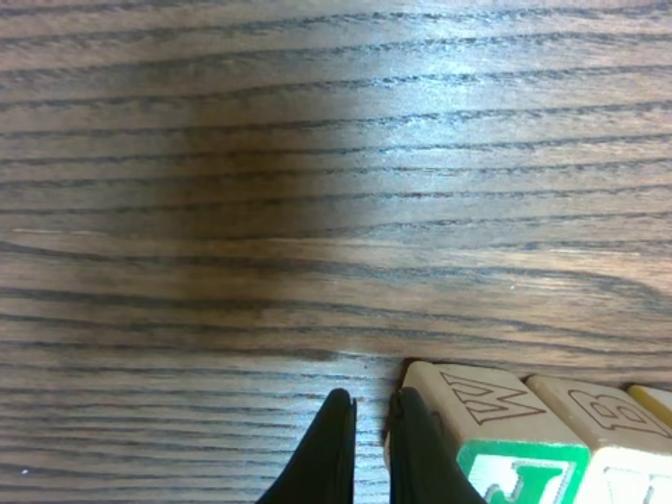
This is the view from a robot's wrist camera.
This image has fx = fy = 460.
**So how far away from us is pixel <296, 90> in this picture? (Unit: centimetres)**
9.6 cm

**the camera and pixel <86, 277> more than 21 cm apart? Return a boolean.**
False

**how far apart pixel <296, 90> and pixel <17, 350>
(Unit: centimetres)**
8.4 cm

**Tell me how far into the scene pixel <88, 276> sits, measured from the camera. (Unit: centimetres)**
10.3 cm

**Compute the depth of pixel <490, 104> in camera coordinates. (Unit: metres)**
0.098 m

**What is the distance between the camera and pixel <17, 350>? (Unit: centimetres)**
10.6 cm

